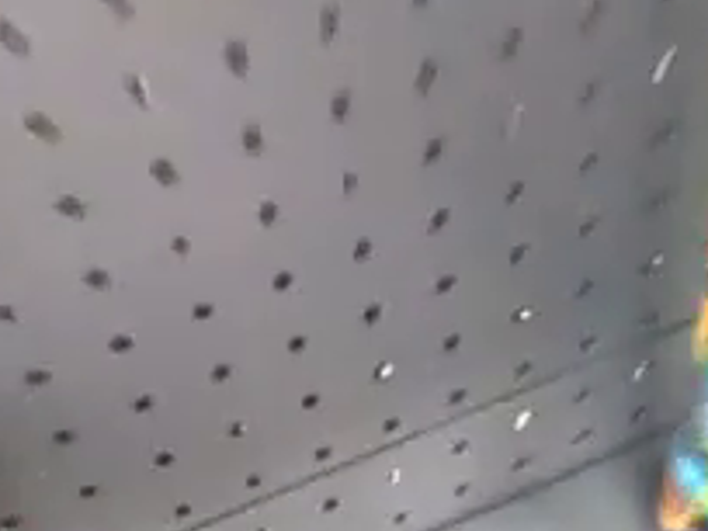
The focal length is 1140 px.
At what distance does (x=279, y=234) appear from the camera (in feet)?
0.967

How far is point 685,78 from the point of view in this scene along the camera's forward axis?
34.4 cm

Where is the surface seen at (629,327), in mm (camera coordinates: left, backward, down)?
(-92, -399, 22)

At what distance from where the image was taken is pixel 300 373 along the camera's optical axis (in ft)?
1.071

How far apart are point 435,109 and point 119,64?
87 mm

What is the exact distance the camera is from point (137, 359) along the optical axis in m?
0.294

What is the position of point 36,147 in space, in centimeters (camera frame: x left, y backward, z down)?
(6.9, -24.8, -2.5)

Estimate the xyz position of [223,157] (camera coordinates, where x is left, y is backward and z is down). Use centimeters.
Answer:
(3.1, -27.3, -2.5)

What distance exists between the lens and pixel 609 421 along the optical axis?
1.384 ft

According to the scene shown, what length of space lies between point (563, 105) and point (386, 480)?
133 millimetres

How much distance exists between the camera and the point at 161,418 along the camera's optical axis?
31.0 centimetres

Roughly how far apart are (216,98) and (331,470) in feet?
0.466

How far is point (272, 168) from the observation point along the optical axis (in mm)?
282

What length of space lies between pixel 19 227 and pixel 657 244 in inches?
8.37

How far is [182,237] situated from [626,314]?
0.175 metres

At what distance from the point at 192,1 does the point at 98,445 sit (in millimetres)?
124

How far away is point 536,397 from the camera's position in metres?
0.392

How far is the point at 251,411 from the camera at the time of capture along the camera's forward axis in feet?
1.067
